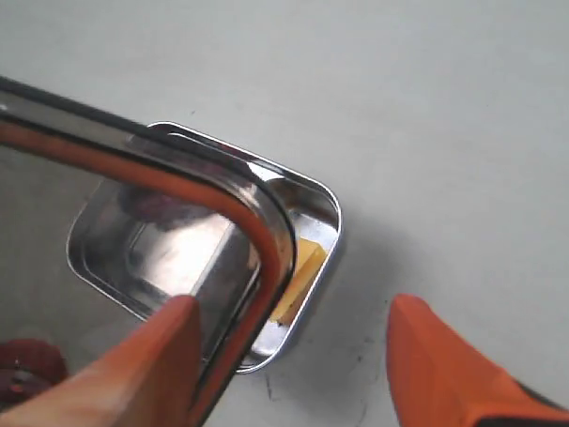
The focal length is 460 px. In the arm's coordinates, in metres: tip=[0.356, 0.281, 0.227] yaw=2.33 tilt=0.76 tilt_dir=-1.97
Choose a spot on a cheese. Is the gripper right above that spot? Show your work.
Cheese: pixel (310, 252)
Where the gripper would land: (411, 352)
Gap right in the image: about -0.065 m
Gap up in the image: about 0.070 m
Image right, in the arm's axes = (cos(yaw), sin(yaw)) = (cos(2.33), sin(2.33)) = (-0.688, 0.725)
Image up, in the arm's axes = (-sin(yaw), cos(yaw)) = (-0.725, -0.688)
Move = gap right * image right + gap up * image up = -0.065 * (-0.688, 0.725) + 0.070 * (-0.725, -0.688) = (-0.006, -0.095) m
New position = tip + move = (0.356, 0.281) + (-0.006, -0.095) = (0.350, 0.186) m
Distance to move = sqrt((-0.006)^2 + (-0.095)^2) = 0.095 m
Lined up (within 0.02 m)? 0.095 >= 0.02, so no
